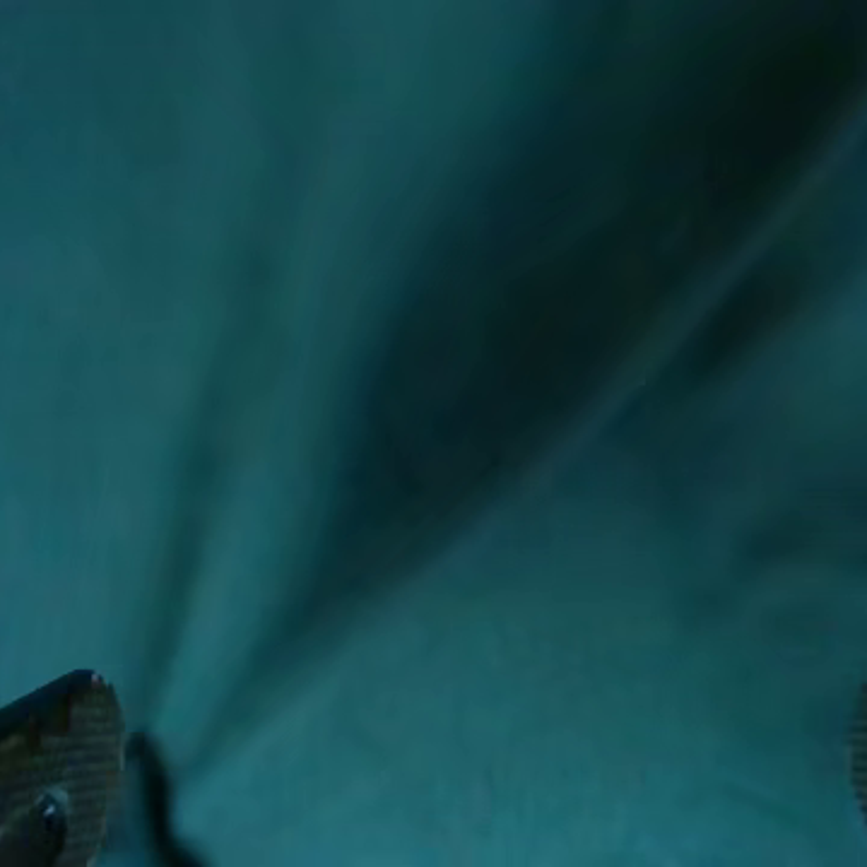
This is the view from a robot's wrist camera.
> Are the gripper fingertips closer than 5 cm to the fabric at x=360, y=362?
No.
